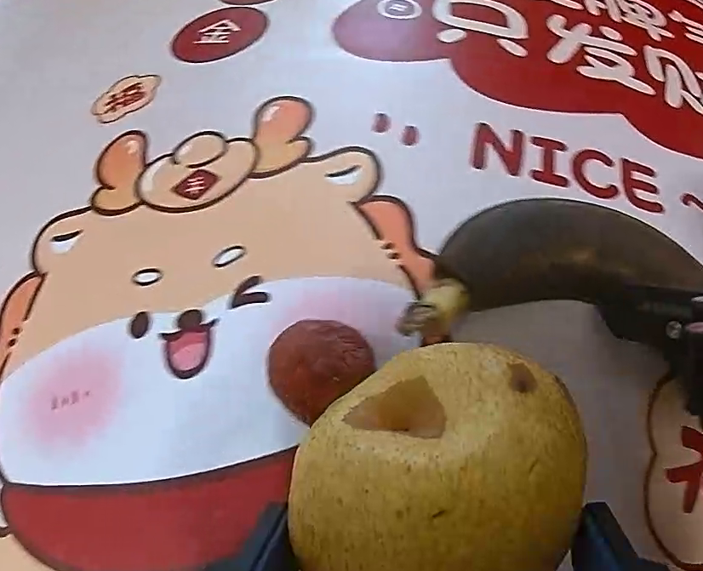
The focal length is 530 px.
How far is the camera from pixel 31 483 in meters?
0.14

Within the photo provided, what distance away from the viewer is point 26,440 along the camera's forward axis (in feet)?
0.50

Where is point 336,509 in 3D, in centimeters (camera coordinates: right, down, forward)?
(-0.4, 4.1, 9.2)

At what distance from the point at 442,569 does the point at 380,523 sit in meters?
0.01

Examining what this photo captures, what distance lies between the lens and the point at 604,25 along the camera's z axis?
30.2 cm

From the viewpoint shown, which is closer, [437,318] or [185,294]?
[437,318]

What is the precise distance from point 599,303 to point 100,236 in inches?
7.57

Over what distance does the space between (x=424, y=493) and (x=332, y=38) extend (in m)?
0.25

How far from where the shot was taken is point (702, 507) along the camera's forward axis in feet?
0.45

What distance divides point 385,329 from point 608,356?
0.08m

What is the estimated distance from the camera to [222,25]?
28.0 centimetres

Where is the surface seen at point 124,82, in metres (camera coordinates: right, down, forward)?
(-0.125, -0.115, 0.253)

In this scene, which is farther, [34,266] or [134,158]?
[134,158]

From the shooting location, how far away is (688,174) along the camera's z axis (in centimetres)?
22.4

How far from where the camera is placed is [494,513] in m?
0.08

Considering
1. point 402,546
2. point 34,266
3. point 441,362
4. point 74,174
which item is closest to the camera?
point 402,546

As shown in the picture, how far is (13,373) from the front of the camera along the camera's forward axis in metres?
0.17

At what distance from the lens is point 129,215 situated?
201 mm

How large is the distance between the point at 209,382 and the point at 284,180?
88mm

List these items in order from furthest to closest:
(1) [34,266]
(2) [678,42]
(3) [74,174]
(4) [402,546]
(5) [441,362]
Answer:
(2) [678,42]
(3) [74,174]
(1) [34,266]
(5) [441,362]
(4) [402,546]

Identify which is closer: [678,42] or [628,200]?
[628,200]

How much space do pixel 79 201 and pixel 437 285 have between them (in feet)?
0.52

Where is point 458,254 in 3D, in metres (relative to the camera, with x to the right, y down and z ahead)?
(0.034, -0.010, 0.167)
